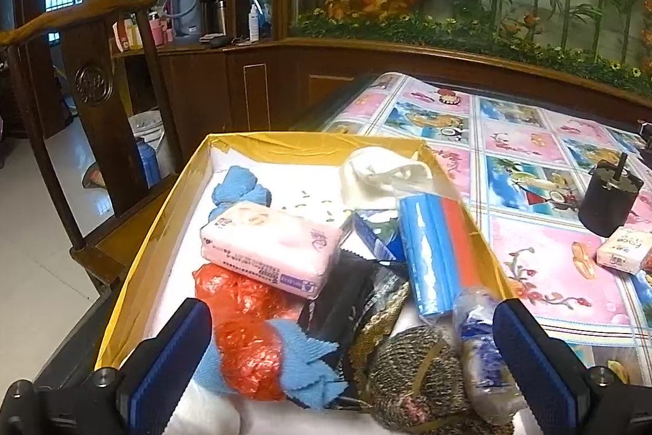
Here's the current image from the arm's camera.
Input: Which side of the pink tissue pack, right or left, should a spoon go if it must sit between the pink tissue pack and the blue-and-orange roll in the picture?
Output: right
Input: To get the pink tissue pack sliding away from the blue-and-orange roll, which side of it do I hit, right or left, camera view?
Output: right
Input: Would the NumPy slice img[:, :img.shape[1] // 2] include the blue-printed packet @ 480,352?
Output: no
